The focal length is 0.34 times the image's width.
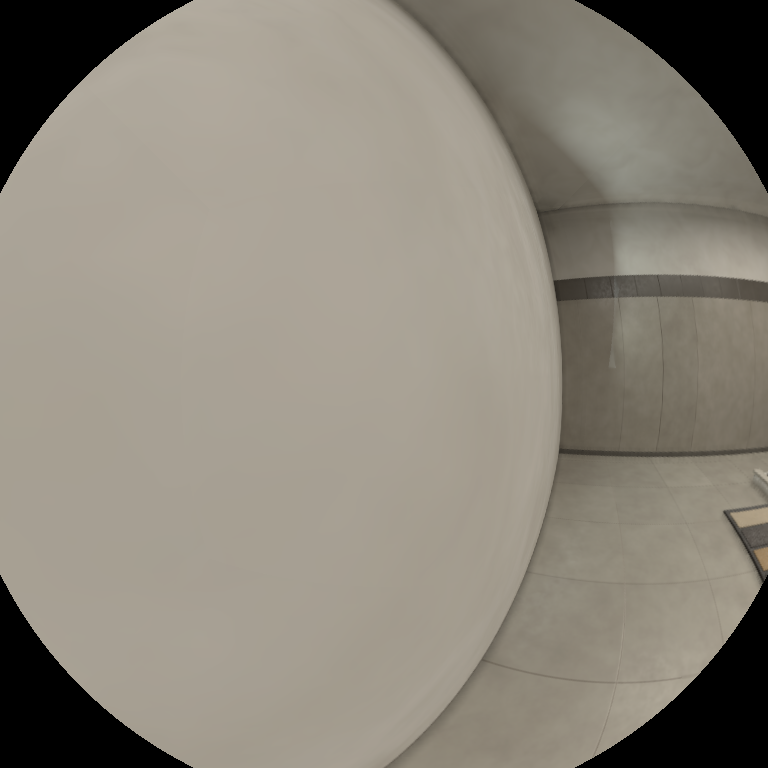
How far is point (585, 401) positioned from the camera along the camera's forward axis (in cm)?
208.6

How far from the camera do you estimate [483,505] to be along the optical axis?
185 mm

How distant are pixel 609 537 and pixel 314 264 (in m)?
1.813

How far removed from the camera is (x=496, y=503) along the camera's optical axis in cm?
21.8

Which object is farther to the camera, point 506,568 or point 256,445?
point 506,568

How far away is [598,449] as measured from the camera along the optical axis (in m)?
1.992

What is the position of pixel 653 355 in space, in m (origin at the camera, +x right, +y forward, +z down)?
(2.647, 1.530, -0.280)

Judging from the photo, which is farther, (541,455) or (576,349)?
(576,349)

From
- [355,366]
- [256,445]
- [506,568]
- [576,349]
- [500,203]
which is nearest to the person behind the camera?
[256,445]

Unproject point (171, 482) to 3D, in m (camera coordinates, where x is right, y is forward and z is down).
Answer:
(-0.045, 0.038, 0.021)

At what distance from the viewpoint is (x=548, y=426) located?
688mm

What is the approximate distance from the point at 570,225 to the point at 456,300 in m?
3.120

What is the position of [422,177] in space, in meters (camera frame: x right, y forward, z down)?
(0.023, 0.117, -0.122)

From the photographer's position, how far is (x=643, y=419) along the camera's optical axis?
164.1cm

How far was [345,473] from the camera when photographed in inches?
3.01

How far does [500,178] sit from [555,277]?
98.15 inches

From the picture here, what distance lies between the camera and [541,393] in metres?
0.481

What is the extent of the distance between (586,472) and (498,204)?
243.9 centimetres

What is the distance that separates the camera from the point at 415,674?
0.122 m

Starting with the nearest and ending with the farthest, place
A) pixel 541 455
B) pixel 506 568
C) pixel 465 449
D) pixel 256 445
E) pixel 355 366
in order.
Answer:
1. pixel 256 445
2. pixel 355 366
3. pixel 465 449
4. pixel 506 568
5. pixel 541 455

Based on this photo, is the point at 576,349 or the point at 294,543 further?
the point at 576,349

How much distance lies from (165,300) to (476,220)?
23.1cm

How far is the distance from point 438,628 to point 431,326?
0.232 m
